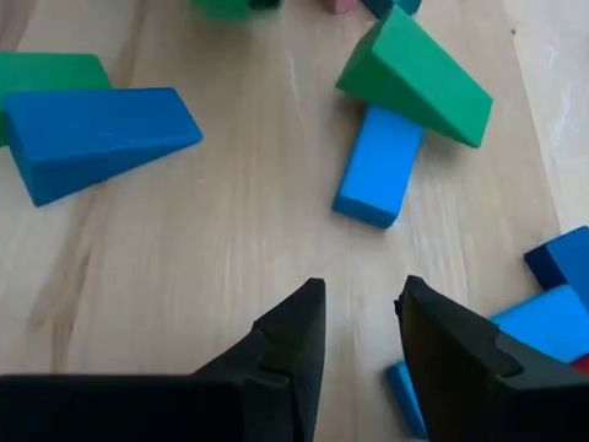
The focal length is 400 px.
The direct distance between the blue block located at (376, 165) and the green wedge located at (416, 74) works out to 38 mm.
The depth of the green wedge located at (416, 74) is 152 mm.
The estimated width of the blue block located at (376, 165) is 25 mm.
